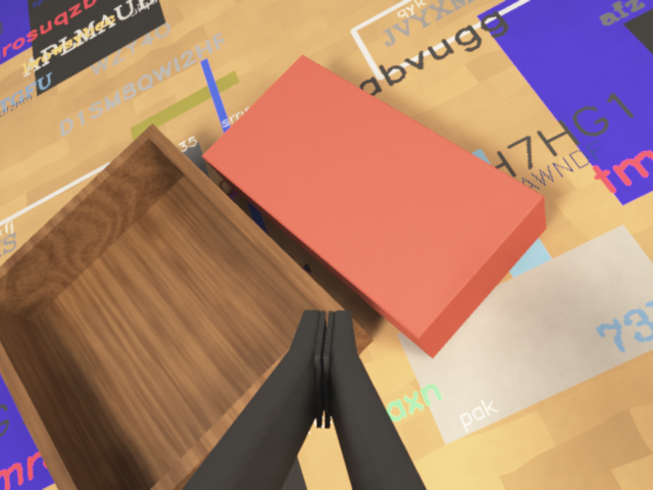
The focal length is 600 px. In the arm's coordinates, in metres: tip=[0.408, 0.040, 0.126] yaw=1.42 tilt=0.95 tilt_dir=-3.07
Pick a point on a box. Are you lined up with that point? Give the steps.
Box: pixel (380, 200)
Spot straight below the gripper: (424, 425)
Error right in the image ≈ -0.013 m
Error up in the image ≈ 0.104 m
Image right, in the arm's axes = (cos(yaw), sin(yaw)) = (cos(1.42), sin(1.42)) = (0.150, 0.989)
Image up, in the arm's axes = (-sin(yaw), cos(yaw)) = (-0.989, 0.150)
Move = error right × image right + error up × image up = -0.013 × (0.150, 0.989) + 0.104 × (-0.989, 0.150) = (-0.105, 0.003) m
Goal = tip + move = (0.408, 0.040) + (-0.105, 0.003) = (0.303, 0.043) m
Length of the move = √((-0.105)² + 0.003²) = 0.105 m
Lined up (within 0.02 m)? 0.105 ≥ 0.02, so no
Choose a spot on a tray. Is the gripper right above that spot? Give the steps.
Tray: pixel (142, 322)
Spot straight below the gripper: (424, 425)
Error right in the image ≈ -0.168 m
Error up in the image ≈ 0.063 m
Image right, in the arm's axes = (cos(yaw), sin(yaw)) = (cos(1.42), sin(1.42)) = (0.150, 0.989)
Image up, in the arm's axes = (-sin(yaw), cos(yaw)) = (-0.989, 0.150)
Move = error right × image right + error up × image up = -0.168 × (0.150, 0.989) + 0.063 × (-0.989, 0.150) = (-0.088, -0.157) m
Goal = tip + move = (0.408, 0.040) + (-0.088, -0.157) = (0.320, -0.117) m
Length of the move = √((-0.088)² + (-0.157)²) = 0.180 m
Lined up (within 0.02 m)? 0.180 ≥ 0.02, so no
